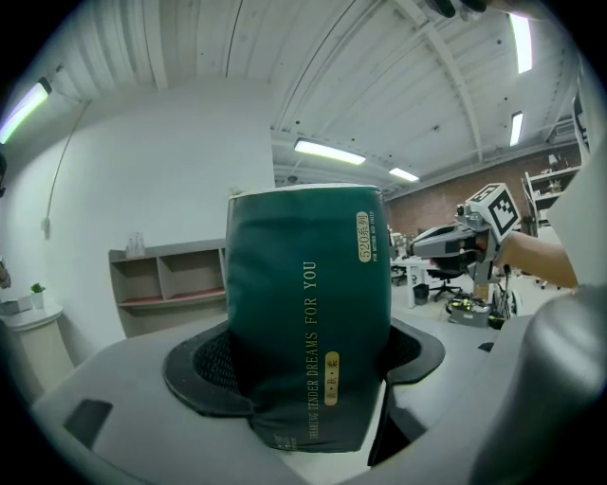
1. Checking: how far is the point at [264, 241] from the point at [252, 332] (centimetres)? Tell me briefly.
The distance of the point at [264, 241] from the point at [252, 332] is about 6.4 cm.
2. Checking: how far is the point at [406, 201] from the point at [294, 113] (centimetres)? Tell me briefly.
The distance of the point at [406, 201] from the point at [294, 113] is about 475.1 cm.
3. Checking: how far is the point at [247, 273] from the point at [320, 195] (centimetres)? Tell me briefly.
The distance of the point at [247, 273] from the point at [320, 195] is about 6.9 cm.
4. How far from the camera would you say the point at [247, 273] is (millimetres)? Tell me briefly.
The point at [247, 273] is at a depth of 88 mm.
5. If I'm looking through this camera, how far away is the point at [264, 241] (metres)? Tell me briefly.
In this image, the depth of the point at [264, 241] is roughly 0.088 m.
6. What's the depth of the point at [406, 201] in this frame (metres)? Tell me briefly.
From where the picture was taken, the point at [406, 201] is about 4.397 m away.
